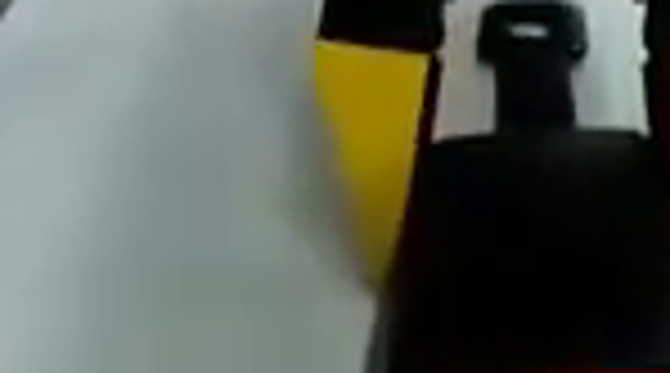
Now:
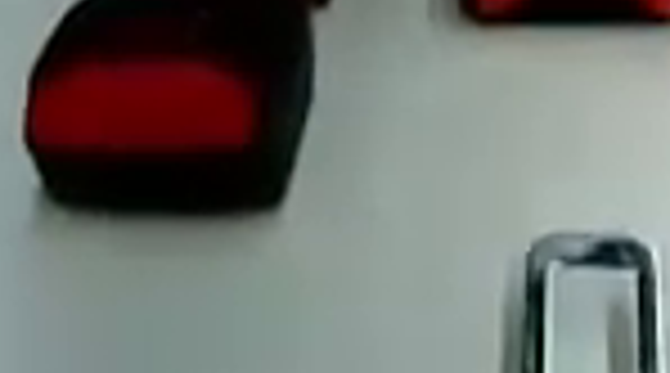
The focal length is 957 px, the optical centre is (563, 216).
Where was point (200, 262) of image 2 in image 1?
out of view
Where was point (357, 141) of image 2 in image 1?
out of view
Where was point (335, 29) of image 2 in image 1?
out of view
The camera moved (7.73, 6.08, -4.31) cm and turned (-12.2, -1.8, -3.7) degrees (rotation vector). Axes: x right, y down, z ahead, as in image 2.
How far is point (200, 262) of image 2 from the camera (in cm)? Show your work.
Same point in image 1: out of view, so can't triangulate
Depth by eye ≈ 16.9 cm
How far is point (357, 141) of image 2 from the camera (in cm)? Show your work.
Same point in image 1: out of view, so can't triangulate
Depth by eye ≈ 18.5 cm
